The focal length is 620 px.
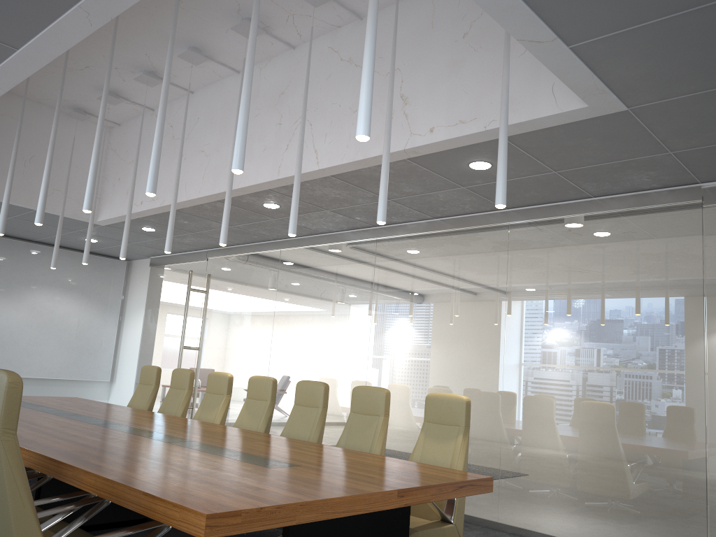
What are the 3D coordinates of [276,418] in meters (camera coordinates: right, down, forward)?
(-1.21, 2.22, 9.18)

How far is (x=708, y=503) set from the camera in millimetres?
5353

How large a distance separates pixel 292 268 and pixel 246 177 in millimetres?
2723

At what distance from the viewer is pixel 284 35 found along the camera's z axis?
21.6 ft

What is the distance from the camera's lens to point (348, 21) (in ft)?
20.5

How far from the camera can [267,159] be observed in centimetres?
682

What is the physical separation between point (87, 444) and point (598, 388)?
462cm

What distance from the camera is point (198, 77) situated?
7746 millimetres

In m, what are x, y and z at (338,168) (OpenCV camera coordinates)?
(-0.19, -0.99, 6.14)

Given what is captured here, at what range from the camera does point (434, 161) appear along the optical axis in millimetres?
5763

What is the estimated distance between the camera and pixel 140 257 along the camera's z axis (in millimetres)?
12651

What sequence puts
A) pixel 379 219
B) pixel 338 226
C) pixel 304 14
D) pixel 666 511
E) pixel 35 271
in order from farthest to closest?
pixel 35 271, pixel 338 226, pixel 304 14, pixel 666 511, pixel 379 219

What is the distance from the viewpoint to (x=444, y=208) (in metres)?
7.27

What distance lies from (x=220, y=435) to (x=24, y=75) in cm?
323

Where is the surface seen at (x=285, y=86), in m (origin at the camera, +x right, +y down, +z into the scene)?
(-0.80, -2.01, 6.83)

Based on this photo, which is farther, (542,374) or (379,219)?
(542,374)

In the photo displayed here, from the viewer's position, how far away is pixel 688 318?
5.68 metres

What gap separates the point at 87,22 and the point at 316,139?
2.82 meters

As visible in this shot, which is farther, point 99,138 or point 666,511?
point 666,511

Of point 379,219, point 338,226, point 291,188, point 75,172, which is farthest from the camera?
point 75,172

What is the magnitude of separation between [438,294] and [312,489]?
15.1 ft

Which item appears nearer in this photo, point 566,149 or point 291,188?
point 566,149

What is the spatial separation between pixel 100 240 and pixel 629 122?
9.33m
